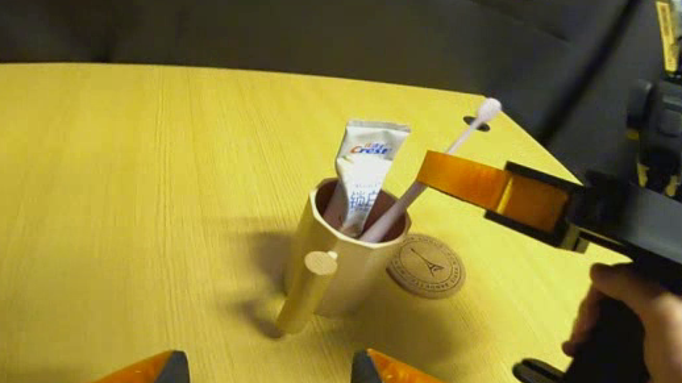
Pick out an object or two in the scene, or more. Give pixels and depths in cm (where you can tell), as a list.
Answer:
- beige handled cup (346, 254)
- white toothpaste tube (367, 163): 29.8 cm

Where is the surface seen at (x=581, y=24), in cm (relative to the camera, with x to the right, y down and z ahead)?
(55.1, -40.3, 75.9)

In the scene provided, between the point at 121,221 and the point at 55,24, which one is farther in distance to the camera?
the point at 55,24

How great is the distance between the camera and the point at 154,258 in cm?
32.1

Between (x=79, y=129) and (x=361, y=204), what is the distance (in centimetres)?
34.9

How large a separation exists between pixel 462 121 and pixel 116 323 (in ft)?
2.19

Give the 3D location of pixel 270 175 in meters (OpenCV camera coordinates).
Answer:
(-0.077, -0.020, 0.458)

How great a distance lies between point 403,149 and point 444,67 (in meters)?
0.29

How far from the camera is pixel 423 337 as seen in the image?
339mm

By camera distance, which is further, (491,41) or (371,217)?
(491,41)

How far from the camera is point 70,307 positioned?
255 millimetres

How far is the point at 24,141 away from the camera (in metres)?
0.37

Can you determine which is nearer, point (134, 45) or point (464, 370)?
point (464, 370)

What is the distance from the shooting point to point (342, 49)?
66.4 cm

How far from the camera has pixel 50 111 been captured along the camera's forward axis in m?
0.43

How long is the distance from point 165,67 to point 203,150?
0.25m

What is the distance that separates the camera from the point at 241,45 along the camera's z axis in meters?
0.61

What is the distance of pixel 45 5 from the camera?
1.403 ft
